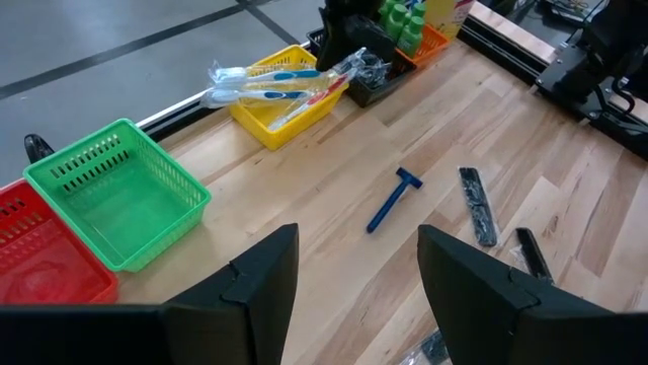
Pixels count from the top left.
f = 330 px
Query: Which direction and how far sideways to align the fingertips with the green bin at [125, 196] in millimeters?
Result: left 248
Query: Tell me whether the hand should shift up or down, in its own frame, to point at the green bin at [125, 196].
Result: down
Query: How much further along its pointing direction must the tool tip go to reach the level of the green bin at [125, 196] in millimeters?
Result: 258
